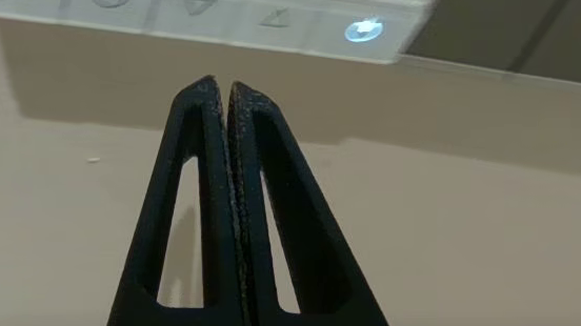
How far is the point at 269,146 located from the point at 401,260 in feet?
0.503

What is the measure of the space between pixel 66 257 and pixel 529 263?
17.7cm

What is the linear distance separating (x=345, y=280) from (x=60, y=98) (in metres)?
0.097

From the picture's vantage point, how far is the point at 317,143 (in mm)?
196

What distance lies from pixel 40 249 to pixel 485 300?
187 mm

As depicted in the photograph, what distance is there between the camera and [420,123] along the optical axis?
199 millimetres

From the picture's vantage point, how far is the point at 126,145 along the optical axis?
0.584 ft

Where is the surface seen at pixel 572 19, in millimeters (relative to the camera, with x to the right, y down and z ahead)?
(59, -31, 156)

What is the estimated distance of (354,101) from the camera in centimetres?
18.5

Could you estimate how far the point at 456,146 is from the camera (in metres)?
0.211

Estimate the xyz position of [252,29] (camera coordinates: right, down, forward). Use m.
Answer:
(-0.008, -0.026, 0.134)

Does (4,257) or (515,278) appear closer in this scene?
(4,257)

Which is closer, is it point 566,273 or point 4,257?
point 4,257

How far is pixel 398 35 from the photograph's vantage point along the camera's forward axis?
14.4cm

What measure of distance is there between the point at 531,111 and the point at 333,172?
0.187ft

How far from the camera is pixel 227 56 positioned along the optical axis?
16.1cm

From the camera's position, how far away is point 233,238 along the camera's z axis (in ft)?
0.314

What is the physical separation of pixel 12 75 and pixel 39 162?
0.033 metres

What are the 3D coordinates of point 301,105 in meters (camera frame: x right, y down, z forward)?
(0.002, -0.015, 0.182)

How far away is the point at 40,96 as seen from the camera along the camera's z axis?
6.19 inches
